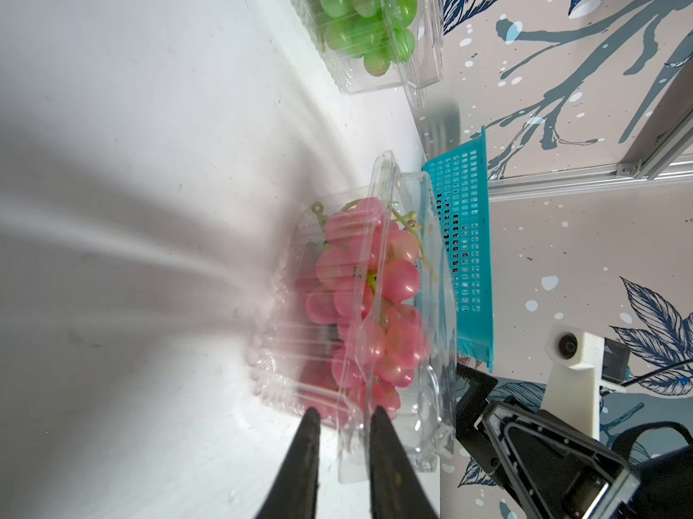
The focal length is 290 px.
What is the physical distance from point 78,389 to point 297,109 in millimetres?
153

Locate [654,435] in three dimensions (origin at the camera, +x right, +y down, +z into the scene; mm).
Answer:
(546, 293, 527)

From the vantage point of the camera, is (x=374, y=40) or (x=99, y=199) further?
(x=374, y=40)

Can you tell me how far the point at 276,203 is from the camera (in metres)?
0.148

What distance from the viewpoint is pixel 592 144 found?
58.5 cm

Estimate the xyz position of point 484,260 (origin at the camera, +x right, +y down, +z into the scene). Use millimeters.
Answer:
(187, 1, 399)

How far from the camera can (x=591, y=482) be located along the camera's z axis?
178mm

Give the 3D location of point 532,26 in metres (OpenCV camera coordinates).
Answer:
(0.243, -0.287, 0.379)

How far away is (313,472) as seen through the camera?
7.4 cm

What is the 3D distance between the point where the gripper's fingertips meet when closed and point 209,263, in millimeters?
72

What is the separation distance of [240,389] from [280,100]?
0.134m

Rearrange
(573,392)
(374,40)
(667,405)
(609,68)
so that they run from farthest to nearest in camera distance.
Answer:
(667,405), (609,68), (573,392), (374,40)

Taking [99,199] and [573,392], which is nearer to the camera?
[99,199]

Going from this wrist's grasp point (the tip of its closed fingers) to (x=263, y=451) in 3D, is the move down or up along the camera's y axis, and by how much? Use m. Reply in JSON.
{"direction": "down", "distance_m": 0.037}

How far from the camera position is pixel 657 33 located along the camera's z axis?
379mm

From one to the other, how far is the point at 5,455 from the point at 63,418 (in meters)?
0.010

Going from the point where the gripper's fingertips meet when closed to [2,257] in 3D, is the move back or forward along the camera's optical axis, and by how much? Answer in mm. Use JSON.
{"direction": "back", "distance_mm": 33}

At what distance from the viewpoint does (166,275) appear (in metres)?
0.097

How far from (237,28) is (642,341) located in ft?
2.579

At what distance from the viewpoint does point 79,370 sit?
0.249 feet

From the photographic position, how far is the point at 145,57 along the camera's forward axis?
0.090 metres

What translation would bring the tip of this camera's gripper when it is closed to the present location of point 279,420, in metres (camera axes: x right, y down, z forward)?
(-0.034, 0.029, 0.055)

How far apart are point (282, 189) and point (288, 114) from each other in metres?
0.041

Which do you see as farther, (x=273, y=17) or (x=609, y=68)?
(x=609, y=68)

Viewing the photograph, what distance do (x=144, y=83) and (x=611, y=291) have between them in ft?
2.617

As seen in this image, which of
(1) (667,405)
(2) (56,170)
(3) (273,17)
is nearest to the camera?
(2) (56,170)

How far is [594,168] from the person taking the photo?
653 millimetres
